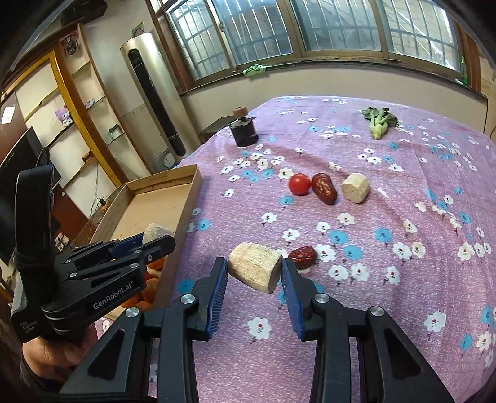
If this photo were printed and then turned round through a full circle, which side would the box at pixel (164, 197) be on, right or left?
=> Left
To turn away from the box at pixel (164, 197), should the wrist camera pan left or right?
=> Right
